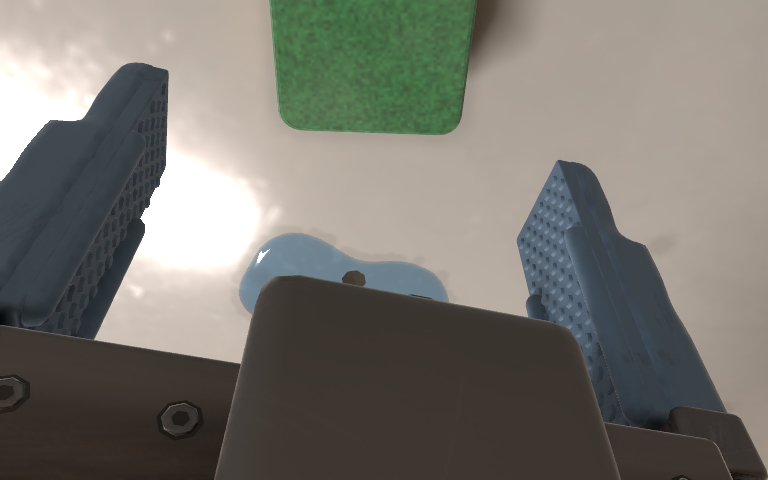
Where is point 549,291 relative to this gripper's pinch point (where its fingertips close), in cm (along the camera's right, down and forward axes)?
(4.4, 3.2, -1.4)

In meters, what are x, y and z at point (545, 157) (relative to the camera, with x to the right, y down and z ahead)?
(0.069, -0.035, 0.265)

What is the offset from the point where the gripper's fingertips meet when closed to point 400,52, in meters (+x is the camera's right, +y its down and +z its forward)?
(0.011, -0.042, 0.045)

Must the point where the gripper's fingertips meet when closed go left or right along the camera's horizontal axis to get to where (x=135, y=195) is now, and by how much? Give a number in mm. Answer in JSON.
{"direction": "left", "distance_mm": 47}

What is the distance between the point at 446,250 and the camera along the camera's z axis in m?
0.300

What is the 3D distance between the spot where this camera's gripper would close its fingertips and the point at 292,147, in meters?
0.113

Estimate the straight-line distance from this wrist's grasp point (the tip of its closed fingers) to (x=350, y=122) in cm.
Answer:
6.6

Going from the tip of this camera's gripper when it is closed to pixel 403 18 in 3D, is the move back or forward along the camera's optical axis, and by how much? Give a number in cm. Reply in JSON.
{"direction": "forward", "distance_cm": 3.8}

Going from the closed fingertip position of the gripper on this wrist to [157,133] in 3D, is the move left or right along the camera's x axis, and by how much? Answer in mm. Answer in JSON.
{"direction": "left", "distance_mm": 46}

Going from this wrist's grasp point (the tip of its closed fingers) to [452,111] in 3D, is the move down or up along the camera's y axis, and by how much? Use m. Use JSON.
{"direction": "up", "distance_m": 0.025}

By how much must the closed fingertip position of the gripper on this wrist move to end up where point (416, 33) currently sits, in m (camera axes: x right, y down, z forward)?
(0.016, -0.046, 0.041)

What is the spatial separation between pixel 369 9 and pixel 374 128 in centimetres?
4.2

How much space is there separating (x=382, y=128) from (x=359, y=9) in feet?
0.140

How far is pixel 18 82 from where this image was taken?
0.244 m

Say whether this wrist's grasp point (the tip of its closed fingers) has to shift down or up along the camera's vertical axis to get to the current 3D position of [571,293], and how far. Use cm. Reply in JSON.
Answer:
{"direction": "down", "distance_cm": 3.1}

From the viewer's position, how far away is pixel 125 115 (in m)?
0.123

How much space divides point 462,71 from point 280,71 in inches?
2.39

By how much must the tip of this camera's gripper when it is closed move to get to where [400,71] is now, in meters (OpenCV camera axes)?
(0.012, -0.037, 0.049)

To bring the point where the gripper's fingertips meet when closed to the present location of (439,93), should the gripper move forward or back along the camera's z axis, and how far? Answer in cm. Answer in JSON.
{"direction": "forward", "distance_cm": 5.4}

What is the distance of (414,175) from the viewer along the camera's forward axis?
27.2cm
